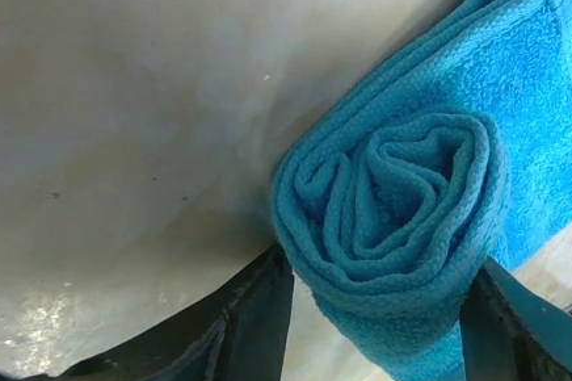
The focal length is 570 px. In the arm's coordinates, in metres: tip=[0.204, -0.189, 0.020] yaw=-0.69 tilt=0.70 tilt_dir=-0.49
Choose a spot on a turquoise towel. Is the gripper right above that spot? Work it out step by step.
Turquoise towel: at (463, 153)
Where the gripper would land: (370, 259)
Gap right in the image ≈ 0.015 m
Gap up in the image ≈ 0.037 m
Image right, in the arm's axes = (cos(yaw), sin(yaw)) = (cos(-0.69), sin(-0.69)) = (0.771, -0.637)
Image up, in the arm's axes = (-sin(yaw), cos(yaw)) = (0.637, 0.771)
Move = gap right * image right + gap up * image up = 0.015 * (0.771, -0.637) + 0.037 * (0.637, 0.771) = (0.035, 0.019) m
Goal = tip + move = (0.204, -0.189) + (0.035, 0.019) = (0.239, -0.170) m
Length of the move = sqrt(0.035^2 + 0.019^2) = 0.040 m
Lined up (within 0.02 m)? 0.040 >= 0.02, so no
